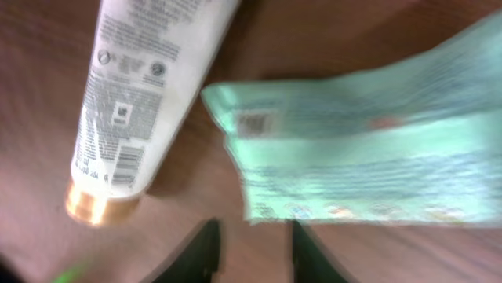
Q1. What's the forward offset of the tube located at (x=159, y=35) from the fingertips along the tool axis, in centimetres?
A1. 6.5 cm

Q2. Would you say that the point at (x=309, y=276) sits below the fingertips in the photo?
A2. Yes

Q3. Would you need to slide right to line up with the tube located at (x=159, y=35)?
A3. No

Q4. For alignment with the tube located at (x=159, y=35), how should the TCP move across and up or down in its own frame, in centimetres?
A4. Left 4.5 cm; up 6.6 cm

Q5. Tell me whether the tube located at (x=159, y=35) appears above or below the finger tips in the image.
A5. Above

